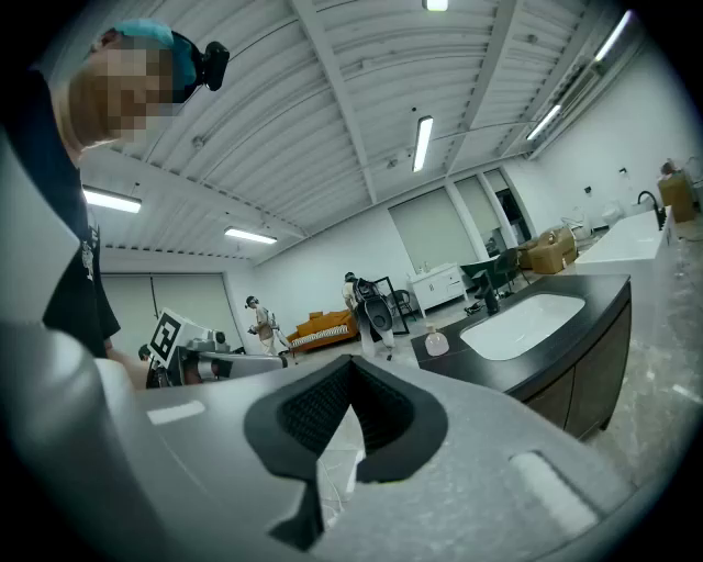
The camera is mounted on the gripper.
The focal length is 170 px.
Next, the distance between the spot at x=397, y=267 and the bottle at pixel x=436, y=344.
3.22 m
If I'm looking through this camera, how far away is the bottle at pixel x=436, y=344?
0.50 m
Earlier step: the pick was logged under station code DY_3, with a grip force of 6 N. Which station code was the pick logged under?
DY_3
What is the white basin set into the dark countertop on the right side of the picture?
A sink
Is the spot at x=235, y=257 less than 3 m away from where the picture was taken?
no
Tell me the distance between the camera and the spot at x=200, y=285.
2.87 m
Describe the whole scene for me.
This is a large indoor room with white walls, a ribbed white ceiling and long strip lights. A person wearing a cap and head-mounted gear stands close by on the left, and other people are working further back near an orange-brown sofa. On the right there is a dark counter with a white sink, with boxes and other furniture behind it.
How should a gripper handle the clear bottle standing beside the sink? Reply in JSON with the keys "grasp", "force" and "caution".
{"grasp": "close the jaws around the sides of the body", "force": "gentle", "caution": "keep it upright and avoid pressing on the top"}
